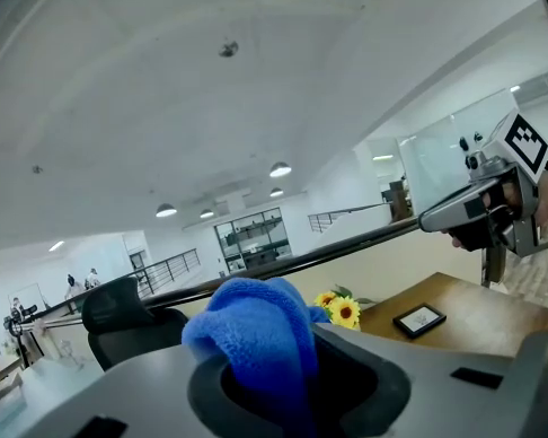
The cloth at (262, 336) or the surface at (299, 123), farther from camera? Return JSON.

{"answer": "surface at (299, 123)"}

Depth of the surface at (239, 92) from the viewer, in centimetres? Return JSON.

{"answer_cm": 248}

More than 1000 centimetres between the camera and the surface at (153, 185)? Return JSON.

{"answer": false}

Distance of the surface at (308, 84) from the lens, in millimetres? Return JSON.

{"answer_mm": 2496}

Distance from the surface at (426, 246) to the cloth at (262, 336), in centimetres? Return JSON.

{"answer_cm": 90}

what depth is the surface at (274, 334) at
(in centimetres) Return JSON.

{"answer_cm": 7}

